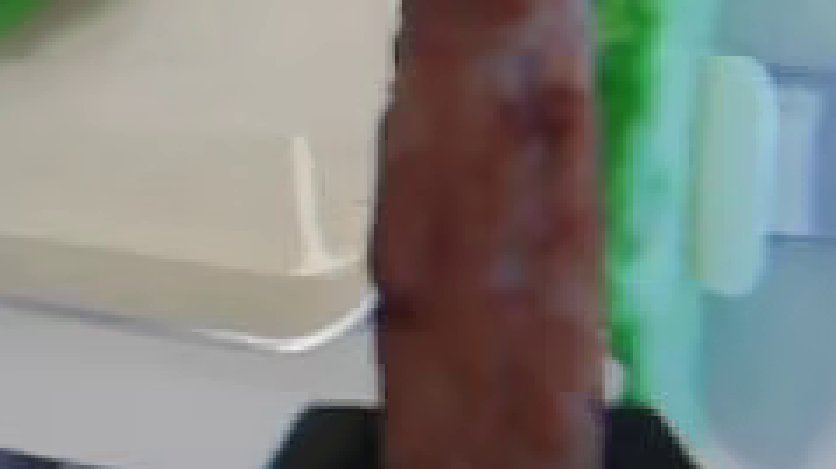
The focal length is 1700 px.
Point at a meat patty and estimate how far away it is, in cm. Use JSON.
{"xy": [491, 208], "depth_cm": 10.4}
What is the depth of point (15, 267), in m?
0.360
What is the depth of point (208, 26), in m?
0.353
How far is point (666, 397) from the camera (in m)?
0.248
